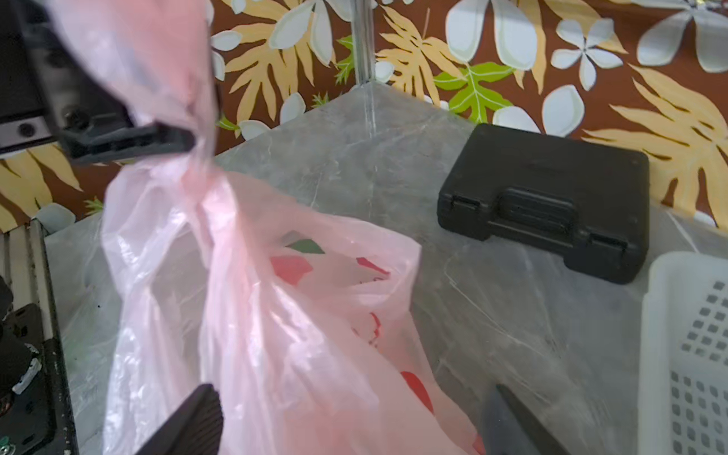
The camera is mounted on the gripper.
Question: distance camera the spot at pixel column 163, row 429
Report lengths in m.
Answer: Approximately 0.078m.

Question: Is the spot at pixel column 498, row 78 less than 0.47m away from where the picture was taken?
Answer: No.

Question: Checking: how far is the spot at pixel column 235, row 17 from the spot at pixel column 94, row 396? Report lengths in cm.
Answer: About 59.8cm, straight-line.

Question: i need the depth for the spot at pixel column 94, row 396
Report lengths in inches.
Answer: I'd estimate 16.5in.

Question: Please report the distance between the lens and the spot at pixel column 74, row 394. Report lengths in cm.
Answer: 42.1cm.

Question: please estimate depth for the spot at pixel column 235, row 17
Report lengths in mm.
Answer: 674mm from the camera.

